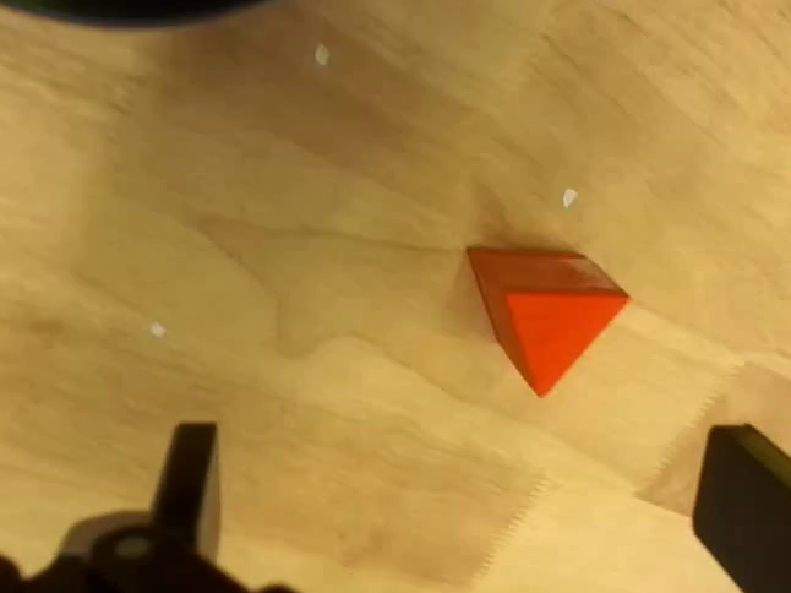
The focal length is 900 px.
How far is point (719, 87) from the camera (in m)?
0.315
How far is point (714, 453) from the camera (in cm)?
15.7
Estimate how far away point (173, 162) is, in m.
0.290
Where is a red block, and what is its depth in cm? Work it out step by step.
Position in the image: (551, 297)
Edges: (481, 249), (586, 348)
Size in the image = √((586 − 481)² + (348 − 249)²) = 144 px
True size ≈ 5.2 cm
Depth = focal length × true size / size in the image = 900 × 5.2 / 144 = 32.5 cm
